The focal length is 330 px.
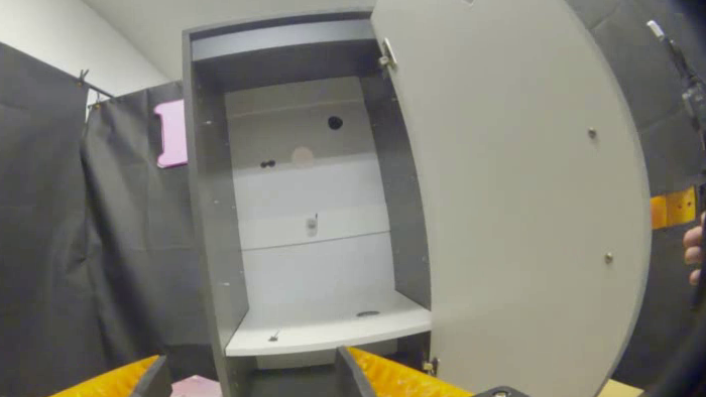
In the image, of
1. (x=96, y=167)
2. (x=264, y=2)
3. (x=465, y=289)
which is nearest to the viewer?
(x=465, y=289)

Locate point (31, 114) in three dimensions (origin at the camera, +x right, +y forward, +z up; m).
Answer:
(-1.168, 0.713, 0.370)

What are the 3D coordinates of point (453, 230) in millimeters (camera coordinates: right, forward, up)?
(150, 457, -52)

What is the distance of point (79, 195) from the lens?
0.95 m

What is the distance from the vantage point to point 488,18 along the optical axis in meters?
0.28

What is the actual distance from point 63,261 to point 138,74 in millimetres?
2355

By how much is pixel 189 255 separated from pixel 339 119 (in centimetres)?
74.2

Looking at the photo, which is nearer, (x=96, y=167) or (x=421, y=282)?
(x=421, y=282)

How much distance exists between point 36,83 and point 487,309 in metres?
1.60

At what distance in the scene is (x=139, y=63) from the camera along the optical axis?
2.29 metres

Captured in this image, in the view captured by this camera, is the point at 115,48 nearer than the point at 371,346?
No

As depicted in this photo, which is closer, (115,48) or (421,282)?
(421,282)

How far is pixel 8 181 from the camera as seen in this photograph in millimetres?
589

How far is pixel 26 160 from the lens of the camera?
68.2cm

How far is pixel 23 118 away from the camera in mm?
669

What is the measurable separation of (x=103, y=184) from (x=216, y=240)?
0.90 meters

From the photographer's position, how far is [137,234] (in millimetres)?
992

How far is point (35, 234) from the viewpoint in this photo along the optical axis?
0.68 meters

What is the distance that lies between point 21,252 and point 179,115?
901 mm

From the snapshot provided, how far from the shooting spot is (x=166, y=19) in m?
2.11

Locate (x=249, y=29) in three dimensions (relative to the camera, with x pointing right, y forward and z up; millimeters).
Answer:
(-186, 556, 398)

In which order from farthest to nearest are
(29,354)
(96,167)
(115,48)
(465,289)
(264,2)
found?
(264,2) > (115,48) > (96,167) > (29,354) > (465,289)

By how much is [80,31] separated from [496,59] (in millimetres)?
2583
